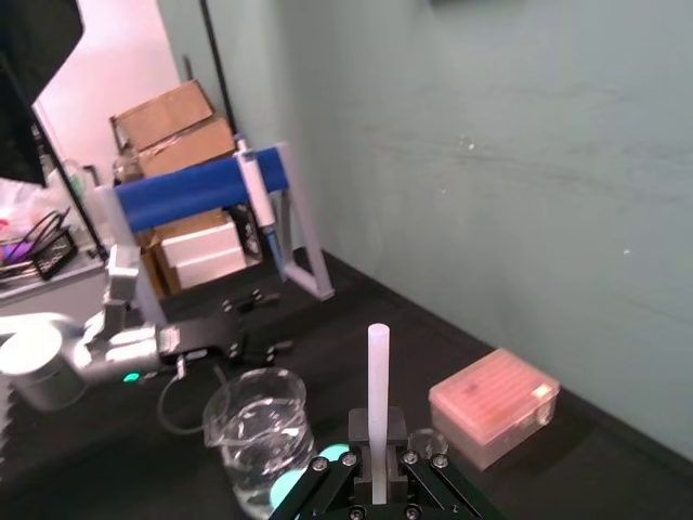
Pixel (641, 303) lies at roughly 27.0 inches from the camera.
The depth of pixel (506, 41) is 28.3 inches.
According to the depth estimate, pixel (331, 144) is 51.8 inches from the camera.
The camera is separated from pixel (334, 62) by 45.5 inches.
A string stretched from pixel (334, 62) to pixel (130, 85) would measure 70.5 inches.
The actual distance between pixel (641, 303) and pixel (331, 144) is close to 36.7 inches.
